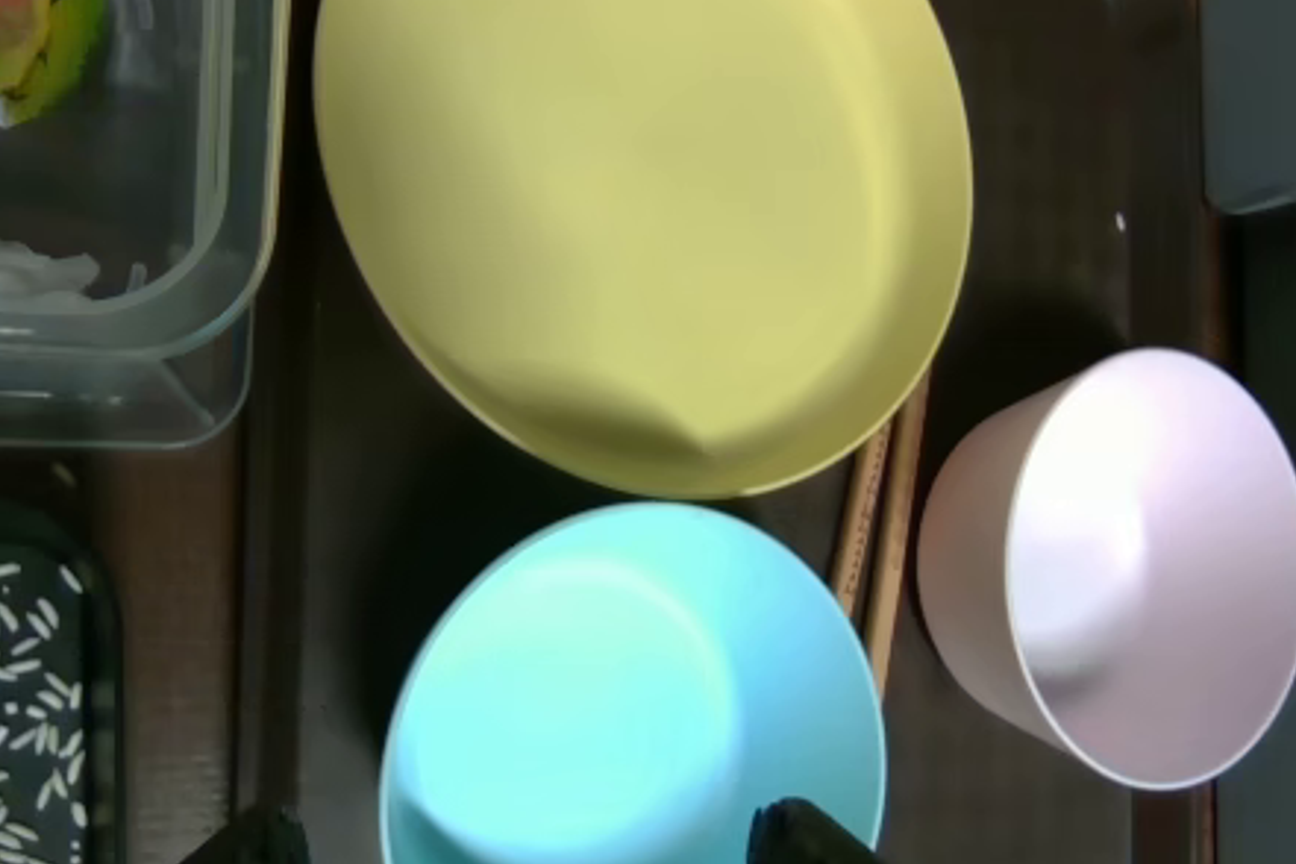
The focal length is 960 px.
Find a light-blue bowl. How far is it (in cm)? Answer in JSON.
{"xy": [642, 700], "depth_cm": 25.0}
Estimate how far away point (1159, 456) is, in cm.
28.9
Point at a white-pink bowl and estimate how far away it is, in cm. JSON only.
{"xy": [1112, 527], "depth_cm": 30.4}
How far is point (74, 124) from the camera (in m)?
0.21
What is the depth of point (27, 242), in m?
0.21
